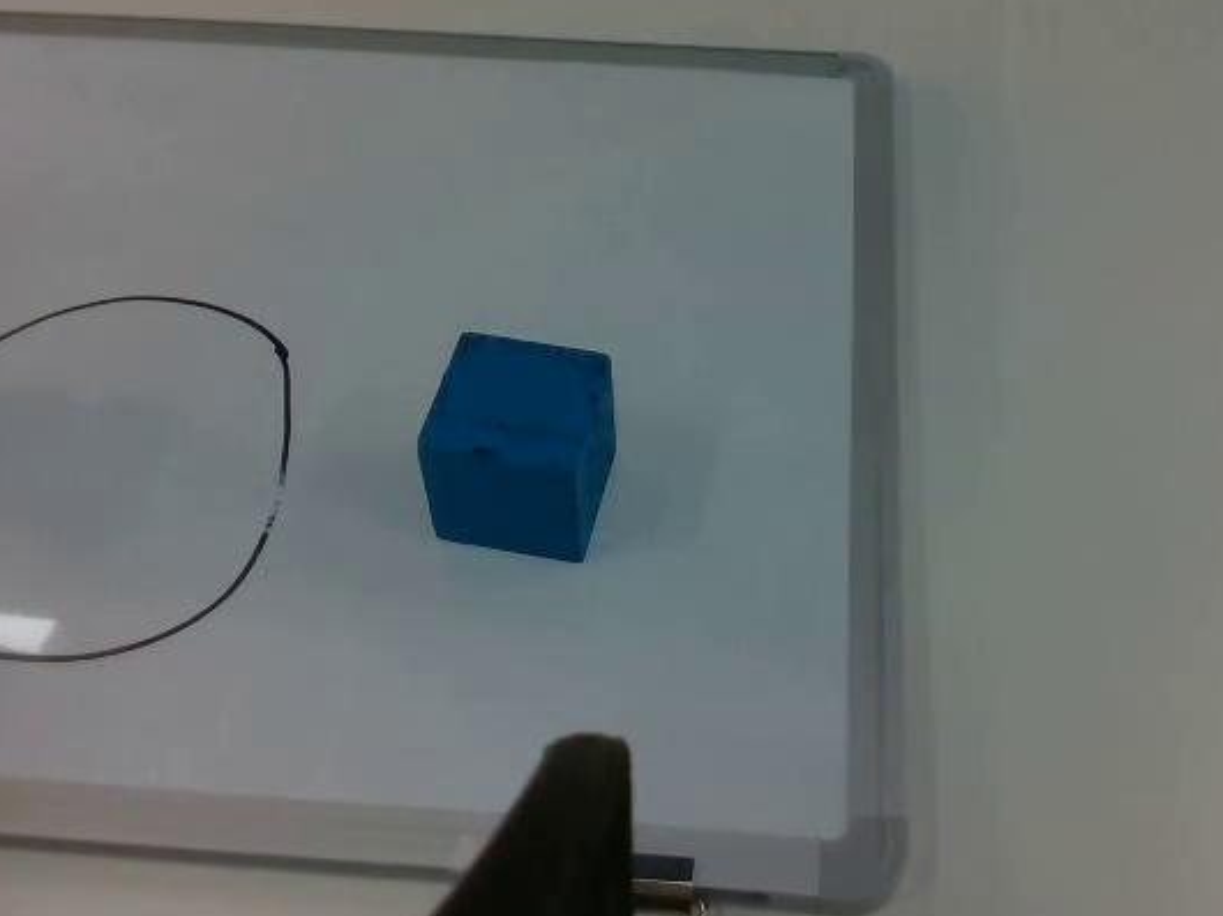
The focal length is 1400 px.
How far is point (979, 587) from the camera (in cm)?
45.9
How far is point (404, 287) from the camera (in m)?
0.544
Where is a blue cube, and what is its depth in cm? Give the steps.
Location: (518, 444)
Opposite edges: (499, 548), (535, 342)
Apparent span = sqrt((535 - 499)^2 + (548 - 342)^2) = 209 px
Actual span: about 6.9 cm
Depth = focal length * actual span / apparent span = 1400 * 6.9 / 209 = 46.2 cm
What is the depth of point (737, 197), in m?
0.577
